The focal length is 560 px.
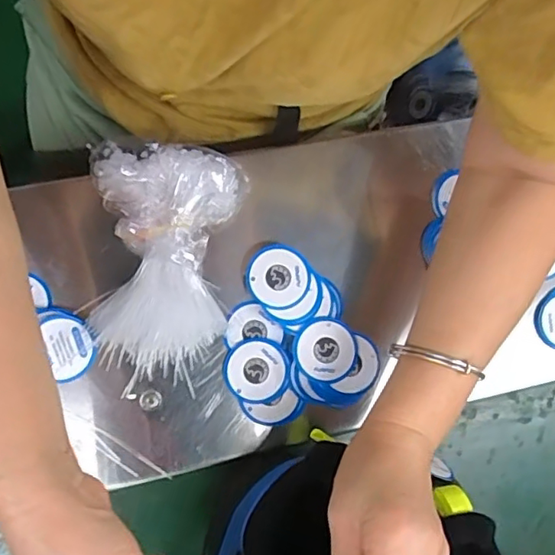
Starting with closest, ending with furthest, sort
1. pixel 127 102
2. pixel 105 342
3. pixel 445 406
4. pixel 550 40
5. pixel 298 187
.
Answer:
pixel 550 40 < pixel 445 406 < pixel 105 342 < pixel 127 102 < pixel 298 187

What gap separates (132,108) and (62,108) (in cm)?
10.0

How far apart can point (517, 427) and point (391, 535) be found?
0.841 feet

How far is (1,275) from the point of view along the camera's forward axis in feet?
0.99

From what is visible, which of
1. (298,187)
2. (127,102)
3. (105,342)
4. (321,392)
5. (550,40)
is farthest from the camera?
(298,187)

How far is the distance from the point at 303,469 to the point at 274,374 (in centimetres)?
8.7

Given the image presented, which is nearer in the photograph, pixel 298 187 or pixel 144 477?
pixel 144 477

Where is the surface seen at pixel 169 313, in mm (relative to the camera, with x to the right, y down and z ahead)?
(-78, 26, 407)

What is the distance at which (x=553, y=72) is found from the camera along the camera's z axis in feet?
0.94

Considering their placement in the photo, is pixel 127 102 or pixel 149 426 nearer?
pixel 149 426

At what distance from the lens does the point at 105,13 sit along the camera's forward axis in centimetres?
29.6

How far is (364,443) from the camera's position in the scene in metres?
0.35

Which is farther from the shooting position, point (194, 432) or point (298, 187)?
point (298, 187)

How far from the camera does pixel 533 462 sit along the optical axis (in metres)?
0.50

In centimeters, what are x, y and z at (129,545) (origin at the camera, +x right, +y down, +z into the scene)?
(-7.2, 13.1, 27.5)

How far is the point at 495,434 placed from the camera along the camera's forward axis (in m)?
0.50

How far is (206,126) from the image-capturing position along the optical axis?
1.597 ft

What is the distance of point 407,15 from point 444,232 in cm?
16.5

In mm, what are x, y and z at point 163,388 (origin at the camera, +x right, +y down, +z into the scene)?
(-87, 85, 431)

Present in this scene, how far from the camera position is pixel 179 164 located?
413 millimetres

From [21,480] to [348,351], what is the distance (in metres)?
0.25

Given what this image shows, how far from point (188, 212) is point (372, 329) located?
0.20 m

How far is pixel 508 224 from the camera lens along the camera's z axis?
0.36 metres
